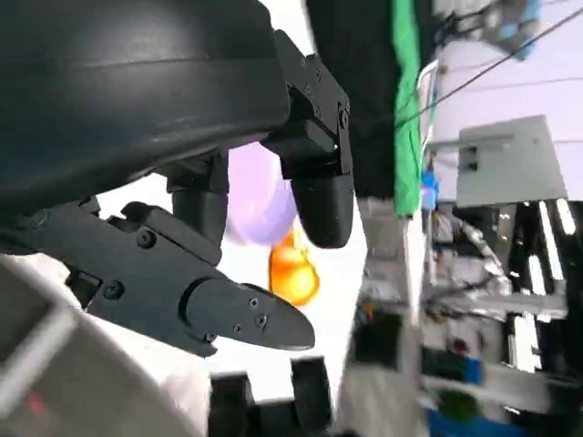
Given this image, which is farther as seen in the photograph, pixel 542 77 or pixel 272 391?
pixel 542 77

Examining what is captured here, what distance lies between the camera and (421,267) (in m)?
1.576

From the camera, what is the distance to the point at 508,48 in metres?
1.300

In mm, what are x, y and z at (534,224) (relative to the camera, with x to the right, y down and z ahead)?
(2970, 57, 4439)

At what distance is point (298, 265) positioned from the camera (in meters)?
0.440

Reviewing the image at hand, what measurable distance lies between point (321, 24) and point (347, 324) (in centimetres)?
66.4

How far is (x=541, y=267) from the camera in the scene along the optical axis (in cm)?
423.8

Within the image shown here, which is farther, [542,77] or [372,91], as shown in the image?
[542,77]

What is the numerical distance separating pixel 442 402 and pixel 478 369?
637mm

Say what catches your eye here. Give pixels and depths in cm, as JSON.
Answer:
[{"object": "green cloth", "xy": [407, 99], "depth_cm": 92.5}]

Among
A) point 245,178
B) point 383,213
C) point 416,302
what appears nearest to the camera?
point 245,178

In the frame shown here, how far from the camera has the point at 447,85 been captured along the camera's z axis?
2.021 metres

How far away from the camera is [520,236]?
4.500 meters

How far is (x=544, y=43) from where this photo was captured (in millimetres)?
1795

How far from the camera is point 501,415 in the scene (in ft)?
13.839

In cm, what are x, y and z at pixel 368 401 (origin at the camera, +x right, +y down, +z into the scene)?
(61.2, 155.5, 303.1)

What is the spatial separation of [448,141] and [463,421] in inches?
166.19

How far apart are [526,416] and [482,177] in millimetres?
4108
